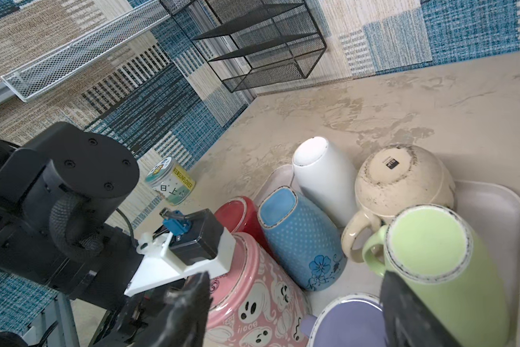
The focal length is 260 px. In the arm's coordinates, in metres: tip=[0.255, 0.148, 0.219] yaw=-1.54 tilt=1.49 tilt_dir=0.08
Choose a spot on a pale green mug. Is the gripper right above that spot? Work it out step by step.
Pale green mug: at (433, 248)
Going straight down, the gripper lands: below the image
Error right in the image ≈ 0.054 m
Error up in the image ≈ 0.064 m
Image right, in the arm's axes = (cos(yaw), sin(yaw)) = (cos(-1.54), sin(-1.54)) = (0.031, -1.000)
Image up, in the arm's axes = (-sin(yaw), cos(yaw)) = (1.000, 0.031)
Move = error right × image right + error up × image up = 0.054 × (0.031, -1.000) + 0.064 × (1.000, 0.031) = (0.066, -0.052) m
Target = tip + move = (0.255, 0.148) + (0.066, -0.052) = (0.321, 0.096) m
Length of the move = √(0.066² + (-0.052)²) = 0.084 m
Lined up (within 0.02 m)? 0.084 ≥ 0.02, so no
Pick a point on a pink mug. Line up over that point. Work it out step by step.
Pink mug: at (260, 308)
Going straight down, the gripper lands: below the image
Error right in the image ≈ -0.102 m
Error up in the image ≈ 0.072 m
Image right, in the arm's axes = (cos(yaw), sin(yaw)) = (cos(-1.54), sin(-1.54)) = (0.031, -1.000)
Image up, in the arm's axes = (-sin(yaw), cos(yaw)) = (1.000, 0.031)
Move = error right × image right + error up × image up = -0.102 × (0.031, -1.000) + 0.072 × (1.000, 0.031) = (0.069, 0.104) m
Target = tip + move = (0.255, 0.148) + (0.069, 0.104) = (0.324, 0.252) m
Length of the move = √(0.069² + 0.104²) = 0.125 m
Lined up before moving (within 0.02 m)? 0.125 ≥ 0.02, so no
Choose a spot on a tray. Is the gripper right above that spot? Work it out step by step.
Tray: at (493, 209)
Going straight down, the gripper lands: below the image
Error right in the image ≈ 0.130 m
Error up in the image ≈ 0.149 m
Image right, in the arm's axes = (cos(yaw), sin(yaw)) = (cos(-1.54), sin(-1.54)) = (0.031, -1.000)
Image up, in the arm's axes = (-sin(yaw), cos(yaw)) = (1.000, 0.031)
Move = error right × image right + error up × image up = 0.130 × (0.031, -1.000) + 0.149 × (1.000, 0.031) = (0.153, -0.125) m
Target = tip + move = (0.255, 0.148) + (0.153, -0.125) = (0.408, 0.023) m
Length of the move = √(0.153² + (-0.125)²) = 0.198 m
Lined up (within 0.02 m)? 0.198 ≥ 0.02, so no
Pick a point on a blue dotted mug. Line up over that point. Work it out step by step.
Blue dotted mug: at (301, 233)
Going straight down, the gripper lands: below the image
Error right in the image ≈ -0.060 m
Error up in the image ≈ 0.135 m
Image right, in the arm's axes = (cos(yaw), sin(yaw)) = (cos(-1.54), sin(-1.54)) = (0.031, -1.000)
Image up, in the arm's axes = (-sin(yaw), cos(yaw)) = (1.000, 0.031)
Move = error right × image right + error up × image up = -0.060 × (0.031, -1.000) + 0.135 × (1.000, 0.031) = (0.133, 0.064) m
Target = tip + move = (0.255, 0.148) + (0.133, 0.064) = (0.388, 0.212) m
Length of the move = √(0.133² + 0.064²) = 0.148 m
Lined up before moving (within 0.02 m)? 0.148 ≥ 0.02, so no
